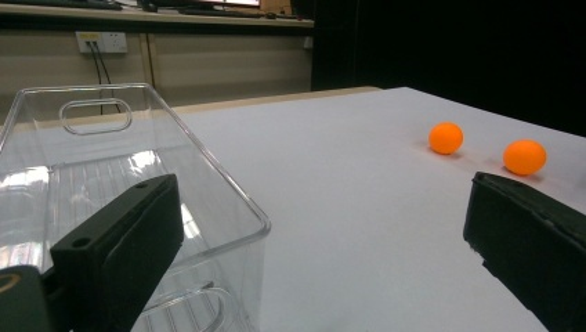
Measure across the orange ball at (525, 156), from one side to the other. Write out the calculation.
Real size ~ 3.9 cm
Edges: (525, 140), (525, 174)
Size in the image = 174 - 140 = 34 px
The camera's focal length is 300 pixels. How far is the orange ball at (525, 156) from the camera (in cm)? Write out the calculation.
Depth = focal length * real size / size in the image = 300 * 3.9 / 34 = 34.4 cm
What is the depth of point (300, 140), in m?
0.387
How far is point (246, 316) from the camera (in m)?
0.139
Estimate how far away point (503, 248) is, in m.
0.072
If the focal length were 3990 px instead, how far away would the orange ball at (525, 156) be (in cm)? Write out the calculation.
Depth = focal length * real size / size in the image = 3990 * 3.9 / 34 = 457.7 cm
